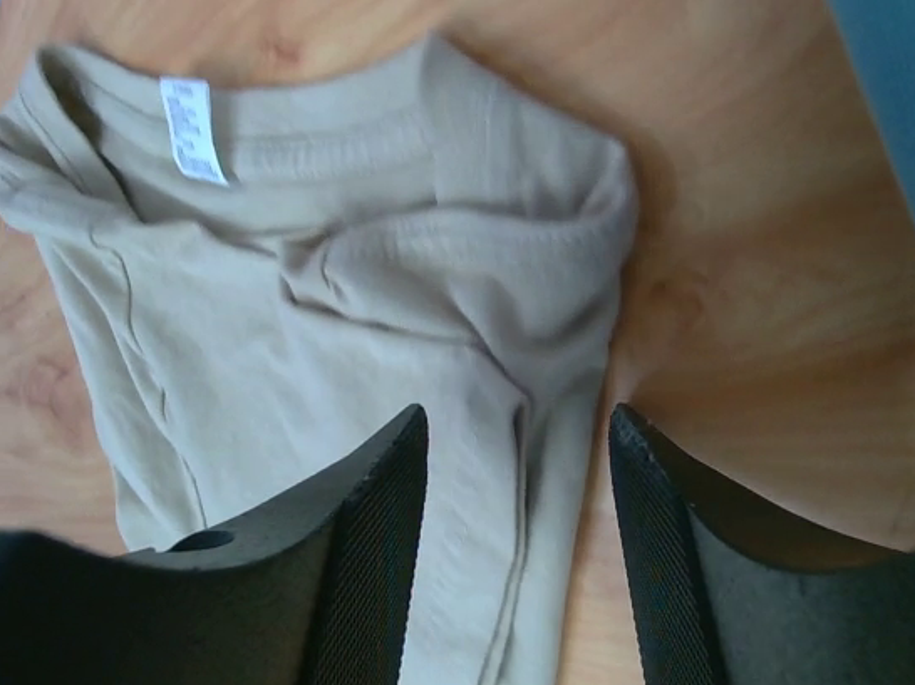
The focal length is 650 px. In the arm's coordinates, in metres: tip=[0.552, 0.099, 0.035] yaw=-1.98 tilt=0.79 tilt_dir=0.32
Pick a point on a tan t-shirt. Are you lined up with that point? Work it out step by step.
Tan t-shirt: pixel (414, 240)
Going straight down, the gripper lands at: (532, 418)
Error right in the picture ≈ -0.034 m
Error up in the picture ≈ 0.039 m
Picture right, in the arm's axes = (cos(yaw), sin(yaw)) = (cos(-1.98), sin(-1.98)) = (-0.398, -0.917)
Picture up, in the arm's axes = (-sin(yaw), cos(yaw)) = (0.917, -0.398)
Move = error right × picture right + error up × picture up = -0.034 × (-0.398, -0.917) + 0.039 × (0.917, -0.398) = (0.049, 0.016) m
New position = tip + move = (0.552, 0.099) + (0.049, 0.016) = (0.601, 0.115) m
Distance to move = √(0.049² + 0.016²) = 0.052 m
Lined up (within 0.02 m)? 0.052 ≥ 0.02, so no
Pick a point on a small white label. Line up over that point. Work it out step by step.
Small white label: pixel (186, 97)
Going straight down, the gripper lands at: (532, 418)
Error right in the picture ≈ -0.116 m
Error up in the picture ≈ 0.075 m
Picture right, in the arm's axes = (cos(yaw), sin(yaw)) = (cos(-1.98), sin(-1.98)) = (-0.398, -0.917)
Picture up, in the arm's axes = (-sin(yaw), cos(yaw)) = (0.917, -0.398)
Move = error right × picture right + error up × picture up = -0.116 × (-0.398, -0.917) + 0.075 × (0.917, -0.398) = (0.115, 0.077) m
New position = tip + move = (0.552, 0.099) + (0.115, 0.077) = (0.667, 0.176) m
Distance to move = √(0.115² + 0.077²) = 0.138 m
Lined up before the move (within 0.02 m)? 0.138 ≥ 0.02, so no
